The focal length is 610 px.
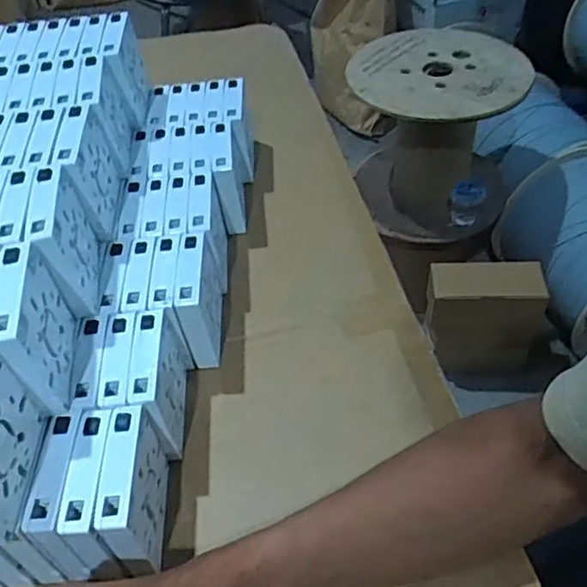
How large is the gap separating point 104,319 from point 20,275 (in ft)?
0.302

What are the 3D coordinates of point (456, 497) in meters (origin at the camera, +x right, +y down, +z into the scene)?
(0.100, 0.125, 0.377)

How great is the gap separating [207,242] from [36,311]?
18.1cm

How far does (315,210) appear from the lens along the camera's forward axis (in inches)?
26.10

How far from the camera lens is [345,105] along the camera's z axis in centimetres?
197.1

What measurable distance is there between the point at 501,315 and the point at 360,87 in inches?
20.39

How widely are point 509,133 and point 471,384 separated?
59.8cm

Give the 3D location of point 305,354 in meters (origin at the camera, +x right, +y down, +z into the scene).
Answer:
(0.010, 0.055, 0.552)

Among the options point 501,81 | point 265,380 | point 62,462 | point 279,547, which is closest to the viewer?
point 279,547

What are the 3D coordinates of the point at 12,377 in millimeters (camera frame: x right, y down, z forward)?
(-173, 52, 379)

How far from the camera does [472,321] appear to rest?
1220mm

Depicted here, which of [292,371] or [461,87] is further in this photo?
[461,87]

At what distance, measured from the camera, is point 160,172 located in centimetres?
59.9

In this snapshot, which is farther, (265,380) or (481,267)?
(481,267)

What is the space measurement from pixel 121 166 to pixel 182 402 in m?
0.237

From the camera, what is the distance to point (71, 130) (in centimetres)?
50.8

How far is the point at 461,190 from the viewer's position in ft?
4.101

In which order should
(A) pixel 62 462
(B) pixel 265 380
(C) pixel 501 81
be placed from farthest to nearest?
1. (C) pixel 501 81
2. (B) pixel 265 380
3. (A) pixel 62 462

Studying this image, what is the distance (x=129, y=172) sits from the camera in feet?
1.969

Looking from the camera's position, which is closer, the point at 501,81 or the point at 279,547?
the point at 279,547

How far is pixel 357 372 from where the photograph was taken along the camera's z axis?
0.537 metres

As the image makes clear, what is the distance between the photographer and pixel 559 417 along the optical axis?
1.203 feet

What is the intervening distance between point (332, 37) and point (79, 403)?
169.3 centimetres
